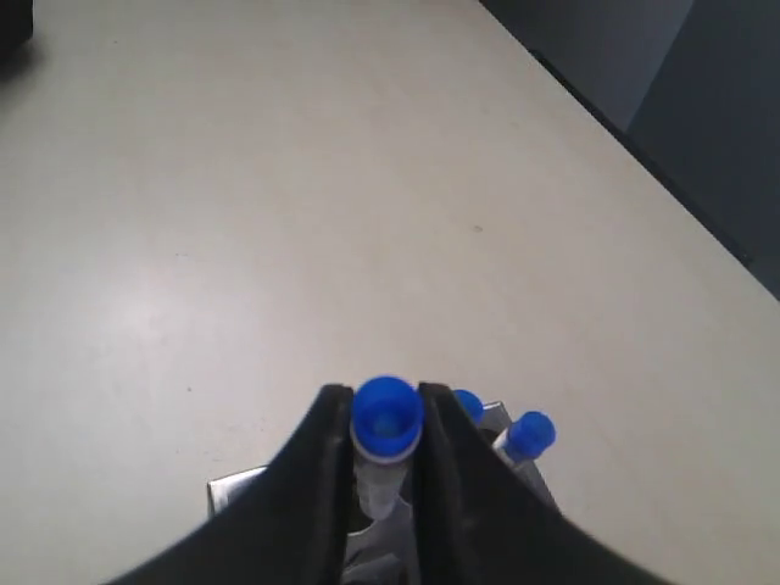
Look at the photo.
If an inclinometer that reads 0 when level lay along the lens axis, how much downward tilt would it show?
46 degrees
